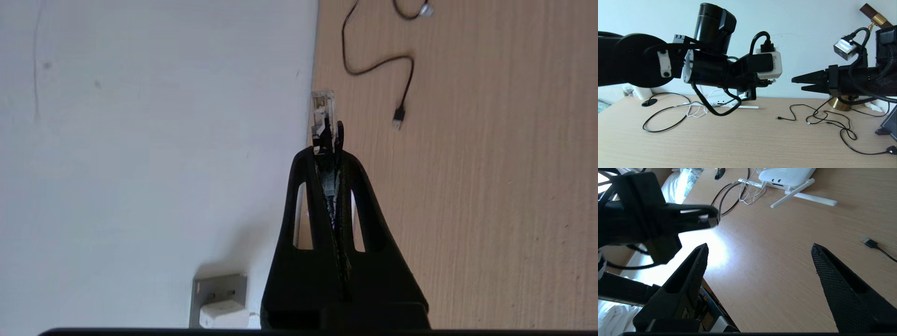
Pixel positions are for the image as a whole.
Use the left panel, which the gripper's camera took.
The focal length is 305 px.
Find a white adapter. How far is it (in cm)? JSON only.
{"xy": [224, 313], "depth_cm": 41.3}
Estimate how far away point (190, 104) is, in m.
0.43
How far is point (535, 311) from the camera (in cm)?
28.7
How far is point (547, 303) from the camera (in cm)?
28.0
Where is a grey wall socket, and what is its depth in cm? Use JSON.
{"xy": [217, 287], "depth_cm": 44.7}
